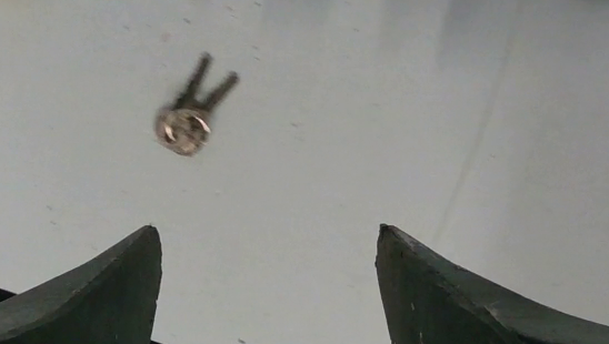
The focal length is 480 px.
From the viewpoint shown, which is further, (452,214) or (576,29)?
(452,214)

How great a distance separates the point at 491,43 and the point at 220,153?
0.388ft

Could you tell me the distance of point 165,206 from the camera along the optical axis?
22.7 cm

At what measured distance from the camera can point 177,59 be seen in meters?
0.205

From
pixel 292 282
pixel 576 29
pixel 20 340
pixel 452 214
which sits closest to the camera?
pixel 20 340

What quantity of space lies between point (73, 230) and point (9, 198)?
40 millimetres

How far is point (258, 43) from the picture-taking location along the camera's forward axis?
0.197m

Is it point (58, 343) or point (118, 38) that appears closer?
point (58, 343)

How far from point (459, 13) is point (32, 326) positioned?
0.171 metres

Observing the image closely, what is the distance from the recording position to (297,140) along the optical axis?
0.206m

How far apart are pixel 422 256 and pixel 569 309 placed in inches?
5.11

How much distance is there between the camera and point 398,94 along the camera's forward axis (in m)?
0.194

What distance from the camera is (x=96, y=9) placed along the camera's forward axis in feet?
0.671

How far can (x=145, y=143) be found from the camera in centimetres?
21.9

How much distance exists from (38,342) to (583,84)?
191mm

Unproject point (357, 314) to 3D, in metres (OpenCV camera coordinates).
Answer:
(0.024, 0.067, 0.226)

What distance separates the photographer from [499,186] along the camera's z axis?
0.198 meters

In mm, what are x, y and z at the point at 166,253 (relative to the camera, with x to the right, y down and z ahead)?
(-70, 41, 234)

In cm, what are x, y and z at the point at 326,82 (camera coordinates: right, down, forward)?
(0.8, -3.6, 19.7)

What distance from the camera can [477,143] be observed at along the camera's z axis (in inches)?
7.65

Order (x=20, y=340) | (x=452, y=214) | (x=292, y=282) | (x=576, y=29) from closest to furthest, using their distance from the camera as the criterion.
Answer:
(x=20, y=340)
(x=576, y=29)
(x=452, y=214)
(x=292, y=282)

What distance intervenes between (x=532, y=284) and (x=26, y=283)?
25.8cm

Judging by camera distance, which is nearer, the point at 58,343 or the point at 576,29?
the point at 58,343
